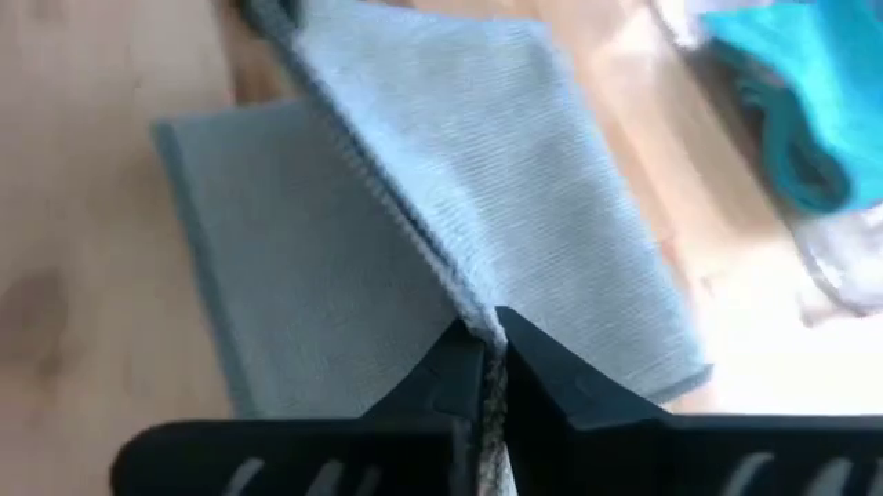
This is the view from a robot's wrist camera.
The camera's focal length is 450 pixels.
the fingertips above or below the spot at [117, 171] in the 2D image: Below.
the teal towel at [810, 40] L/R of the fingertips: Right.
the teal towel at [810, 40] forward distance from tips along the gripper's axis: 195 mm.
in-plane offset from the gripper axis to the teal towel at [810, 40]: 205 mm right / 79 mm up.
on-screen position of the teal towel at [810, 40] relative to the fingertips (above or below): Above.
